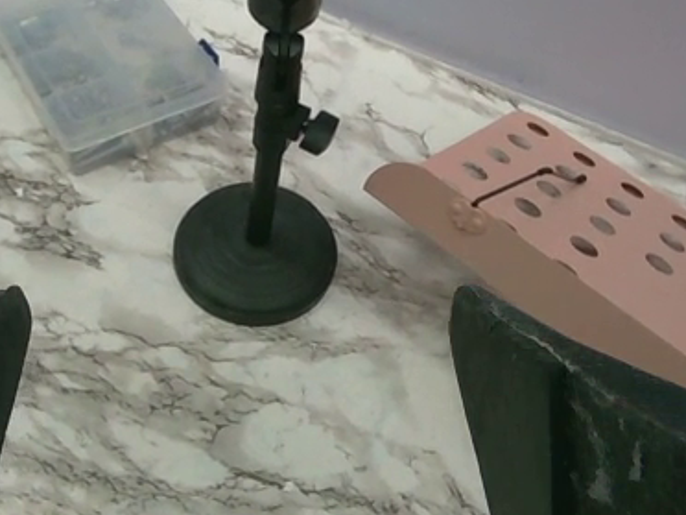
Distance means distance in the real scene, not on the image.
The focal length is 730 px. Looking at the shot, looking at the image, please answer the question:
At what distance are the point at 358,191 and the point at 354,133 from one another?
2.33 inches

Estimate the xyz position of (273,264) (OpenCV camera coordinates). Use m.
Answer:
(-0.047, 0.005, 0.482)

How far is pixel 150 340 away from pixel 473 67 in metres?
0.383

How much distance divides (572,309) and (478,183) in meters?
0.133

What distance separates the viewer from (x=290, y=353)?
47.0 centimetres

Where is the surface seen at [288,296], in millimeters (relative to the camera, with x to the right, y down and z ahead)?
(-37, 25, 477)

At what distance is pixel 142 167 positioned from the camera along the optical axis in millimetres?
532

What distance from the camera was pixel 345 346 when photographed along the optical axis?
481 mm

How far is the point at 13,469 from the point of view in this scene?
398mm

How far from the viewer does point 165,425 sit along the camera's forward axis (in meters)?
0.429

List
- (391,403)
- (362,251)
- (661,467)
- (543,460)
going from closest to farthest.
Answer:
(661,467), (543,460), (391,403), (362,251)

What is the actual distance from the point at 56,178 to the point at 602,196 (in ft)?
1.325

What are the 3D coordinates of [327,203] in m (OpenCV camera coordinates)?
(-0.013, -0.040, 0.543)

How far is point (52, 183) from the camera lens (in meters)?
0.509

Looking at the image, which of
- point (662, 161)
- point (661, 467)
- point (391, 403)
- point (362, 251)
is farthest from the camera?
point (662, 161)

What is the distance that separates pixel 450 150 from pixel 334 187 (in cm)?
9.2

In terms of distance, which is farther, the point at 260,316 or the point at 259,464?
the point at 260,316

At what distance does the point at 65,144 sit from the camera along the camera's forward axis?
0.487 meters

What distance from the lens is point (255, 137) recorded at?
400mm

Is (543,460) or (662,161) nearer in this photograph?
(543,460)

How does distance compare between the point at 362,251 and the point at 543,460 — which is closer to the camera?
the point at 543,460

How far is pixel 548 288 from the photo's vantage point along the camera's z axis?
39.1 centimetres

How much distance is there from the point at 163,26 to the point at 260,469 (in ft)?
1.152
